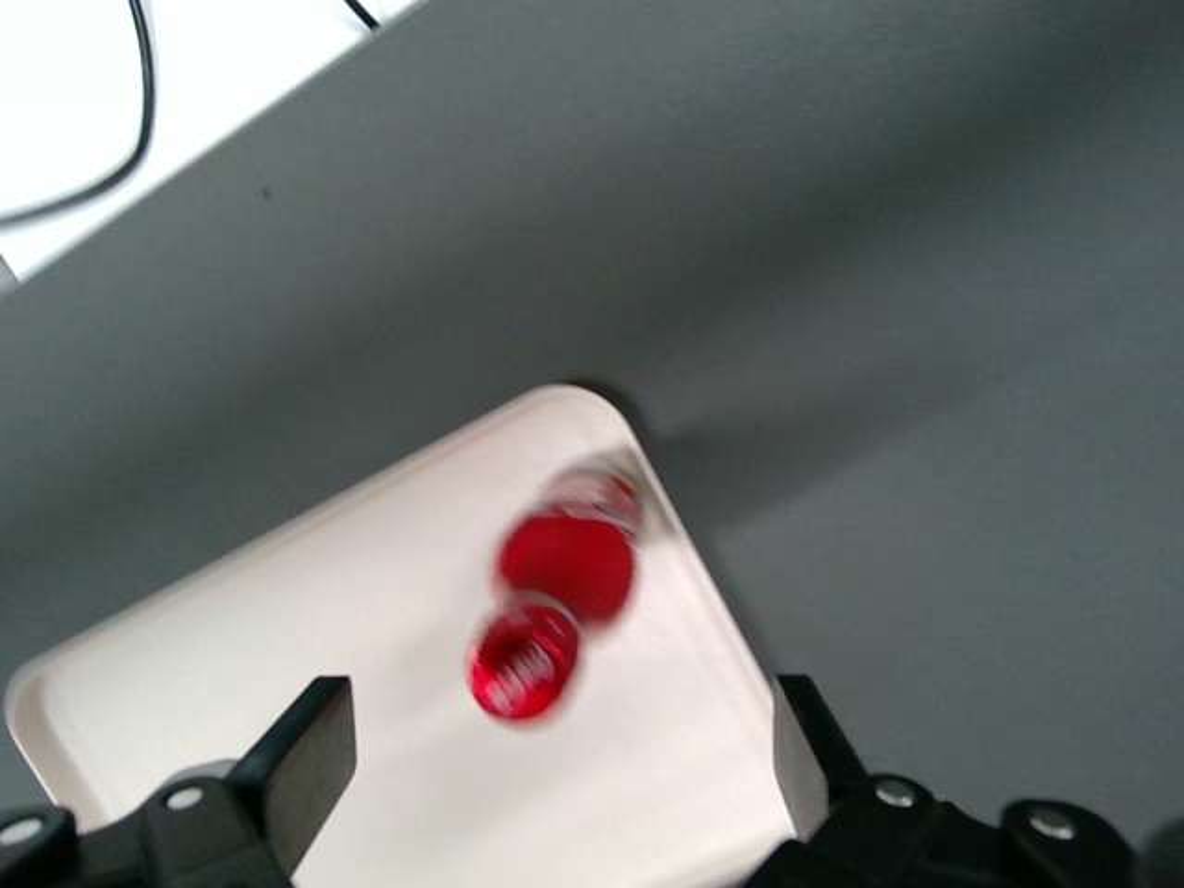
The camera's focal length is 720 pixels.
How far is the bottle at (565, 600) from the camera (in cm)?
24.2
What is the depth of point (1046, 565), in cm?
33.8
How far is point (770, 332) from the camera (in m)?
0.331
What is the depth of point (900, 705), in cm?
35.1
